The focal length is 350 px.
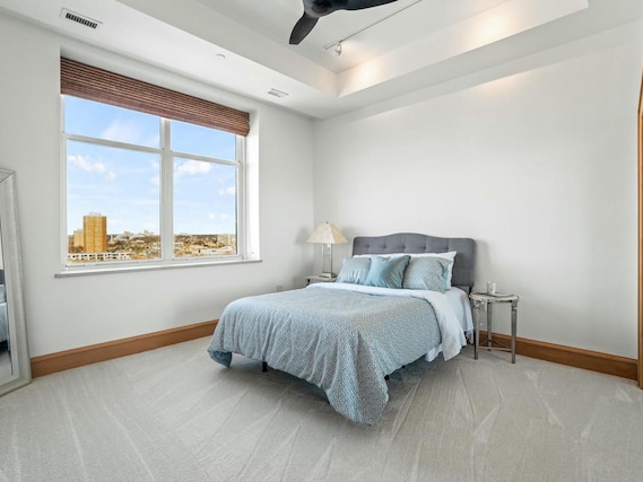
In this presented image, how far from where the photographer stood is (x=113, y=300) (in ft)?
10.6

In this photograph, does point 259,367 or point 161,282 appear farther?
point 161,282

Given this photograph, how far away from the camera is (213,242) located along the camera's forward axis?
4290mm

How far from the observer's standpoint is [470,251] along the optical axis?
3.52 meters

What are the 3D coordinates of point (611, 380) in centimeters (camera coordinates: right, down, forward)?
(219, 106, 267)

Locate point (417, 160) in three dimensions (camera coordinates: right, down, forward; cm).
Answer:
(110, -92, 403)

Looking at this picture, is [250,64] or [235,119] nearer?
[250,64]

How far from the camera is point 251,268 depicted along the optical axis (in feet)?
14.4

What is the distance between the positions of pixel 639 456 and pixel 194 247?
400 centimetres

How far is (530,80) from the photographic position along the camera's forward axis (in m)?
3.25

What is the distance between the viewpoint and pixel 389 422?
2087 millimetres

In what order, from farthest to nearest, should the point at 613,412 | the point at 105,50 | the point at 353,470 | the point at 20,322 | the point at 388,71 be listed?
the point at 388,71, the point at 105,50, the point at 20,322, the point at 613,412, the point at 353,470

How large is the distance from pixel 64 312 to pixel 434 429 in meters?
3.01

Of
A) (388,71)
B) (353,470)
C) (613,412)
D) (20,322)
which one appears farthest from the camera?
(388,71)

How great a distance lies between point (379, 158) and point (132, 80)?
281 centimetres

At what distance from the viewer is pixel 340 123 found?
4.81 metres

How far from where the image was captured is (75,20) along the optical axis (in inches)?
105

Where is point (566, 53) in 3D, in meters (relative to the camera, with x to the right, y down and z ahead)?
(2.13, -1.63, 3.06)

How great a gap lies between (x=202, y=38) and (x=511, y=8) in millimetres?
2567

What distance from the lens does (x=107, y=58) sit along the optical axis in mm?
3150

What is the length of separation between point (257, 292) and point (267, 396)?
2127 mm

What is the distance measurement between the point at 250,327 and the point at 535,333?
2.57 metres

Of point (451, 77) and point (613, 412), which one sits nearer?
point (613, 412)
